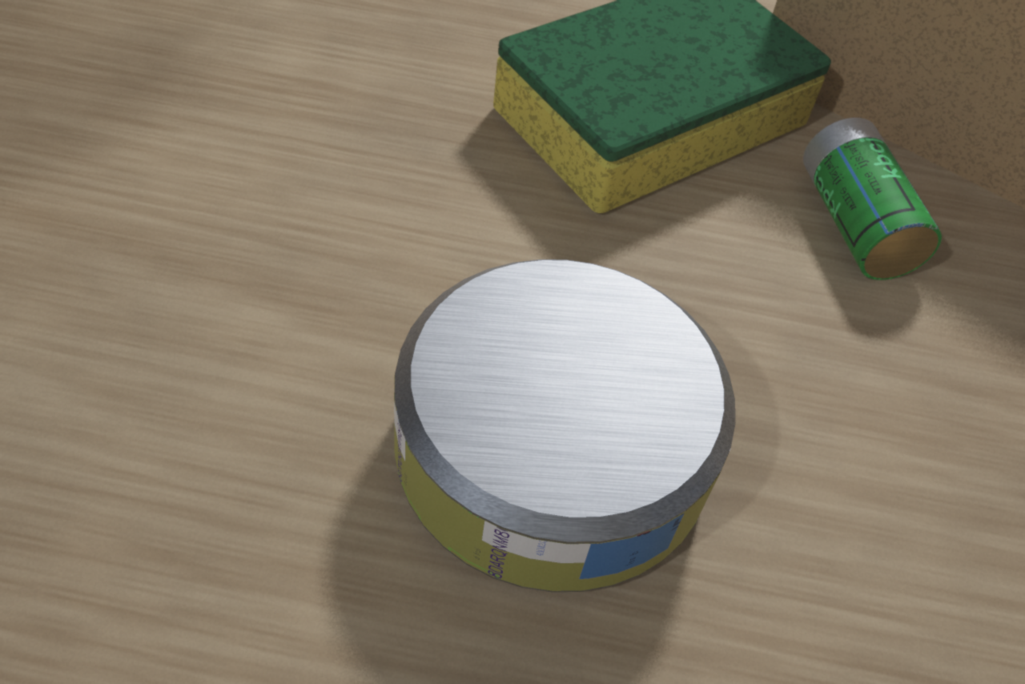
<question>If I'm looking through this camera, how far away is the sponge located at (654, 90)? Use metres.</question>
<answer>0.325</answer>
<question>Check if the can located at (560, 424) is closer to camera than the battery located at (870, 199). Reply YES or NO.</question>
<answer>YES</answer>
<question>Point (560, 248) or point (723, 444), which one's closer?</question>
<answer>point (723, 444)</answer>
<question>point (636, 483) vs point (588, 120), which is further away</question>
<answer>point (588, 120)</answer>
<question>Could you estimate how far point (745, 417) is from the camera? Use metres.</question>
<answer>0.284</answer>
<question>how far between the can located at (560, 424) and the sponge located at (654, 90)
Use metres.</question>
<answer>0.140</answer>
